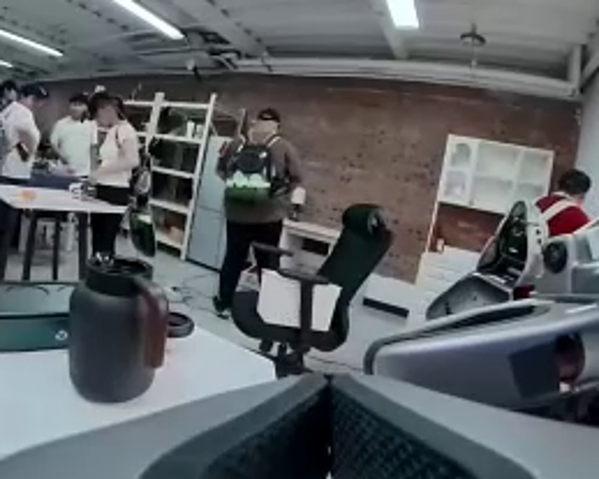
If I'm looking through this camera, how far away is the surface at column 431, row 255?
Around 3.21 meters.
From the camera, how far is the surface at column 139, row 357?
Around 0.46 meters.
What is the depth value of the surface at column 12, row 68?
Around 5.03 meters.
